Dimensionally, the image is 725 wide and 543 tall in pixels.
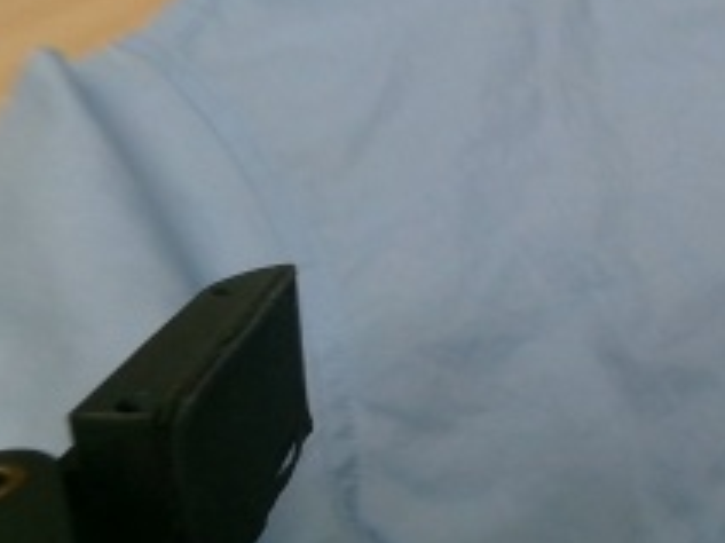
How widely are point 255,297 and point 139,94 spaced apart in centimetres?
13.2

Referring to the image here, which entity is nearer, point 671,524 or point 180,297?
point 671,524

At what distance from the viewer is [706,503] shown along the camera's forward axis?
124mm

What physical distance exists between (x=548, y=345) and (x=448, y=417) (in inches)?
0.97

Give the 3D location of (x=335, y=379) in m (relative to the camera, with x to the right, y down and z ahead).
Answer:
(-0.005, 0.022, 0.154)

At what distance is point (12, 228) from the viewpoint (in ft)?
0.616

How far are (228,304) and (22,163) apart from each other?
0.129 m

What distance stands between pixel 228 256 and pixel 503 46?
8.8 centimetres

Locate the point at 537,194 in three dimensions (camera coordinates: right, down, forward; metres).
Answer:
(0.040, -0.018, 0.166)

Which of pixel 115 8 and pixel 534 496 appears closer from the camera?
pixel 534 496

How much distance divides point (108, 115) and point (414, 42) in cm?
8.0

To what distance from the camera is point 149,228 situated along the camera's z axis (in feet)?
0.592

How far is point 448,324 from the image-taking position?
15.3 centimetres

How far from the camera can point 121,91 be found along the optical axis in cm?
20.9

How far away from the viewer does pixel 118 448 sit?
71 mm

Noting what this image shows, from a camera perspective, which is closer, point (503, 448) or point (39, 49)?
point (503, 448)

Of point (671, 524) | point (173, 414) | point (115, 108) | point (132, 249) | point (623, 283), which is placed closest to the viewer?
point (173, 414)

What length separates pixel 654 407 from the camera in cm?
13.5

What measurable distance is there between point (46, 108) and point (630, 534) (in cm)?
17.4

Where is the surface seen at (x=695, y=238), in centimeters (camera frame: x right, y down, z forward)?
(7.2, -0.7, 15.2)

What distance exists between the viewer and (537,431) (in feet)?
0.451

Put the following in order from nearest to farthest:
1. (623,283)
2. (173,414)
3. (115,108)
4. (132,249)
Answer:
(173,414) < (623,283) < (132,249) < (115,108)

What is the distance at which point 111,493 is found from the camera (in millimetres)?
72
